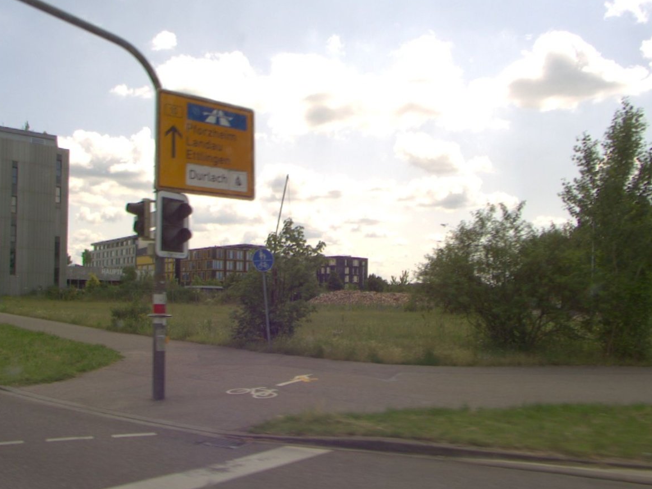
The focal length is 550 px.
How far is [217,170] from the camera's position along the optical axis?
898cm

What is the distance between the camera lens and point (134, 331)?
68.4ft

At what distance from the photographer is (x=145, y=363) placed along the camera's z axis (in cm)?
1215

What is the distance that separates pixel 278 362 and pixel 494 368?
491 centimetres

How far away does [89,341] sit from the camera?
57.0 feet

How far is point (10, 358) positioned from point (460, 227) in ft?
36.8

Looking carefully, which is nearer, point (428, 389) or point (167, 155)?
point (167, 155)

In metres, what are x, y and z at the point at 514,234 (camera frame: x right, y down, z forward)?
(5.19, -0.24, 15.74)

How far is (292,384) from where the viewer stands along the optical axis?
991 centimetres

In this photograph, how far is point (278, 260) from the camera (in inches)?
616

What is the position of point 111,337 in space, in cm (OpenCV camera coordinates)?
(-755, 312, 1878)

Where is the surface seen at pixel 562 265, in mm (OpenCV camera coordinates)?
(5705, 503, 13746)

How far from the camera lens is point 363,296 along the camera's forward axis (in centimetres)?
7085

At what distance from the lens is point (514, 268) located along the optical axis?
1321cm

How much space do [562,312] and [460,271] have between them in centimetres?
259

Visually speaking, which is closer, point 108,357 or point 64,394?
point 64,394

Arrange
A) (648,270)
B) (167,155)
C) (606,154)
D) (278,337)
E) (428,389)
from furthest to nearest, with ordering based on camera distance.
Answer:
(278,337), (606,154), (648,270), (428,389), (167,155)

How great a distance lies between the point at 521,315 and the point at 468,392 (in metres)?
5.54

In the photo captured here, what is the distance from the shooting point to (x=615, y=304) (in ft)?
46.5

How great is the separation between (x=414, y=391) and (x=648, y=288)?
25.9 feet

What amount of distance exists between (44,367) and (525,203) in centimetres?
1257

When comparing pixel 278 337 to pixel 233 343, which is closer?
pixel 233 343

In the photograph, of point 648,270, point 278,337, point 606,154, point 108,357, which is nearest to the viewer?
point 108,357
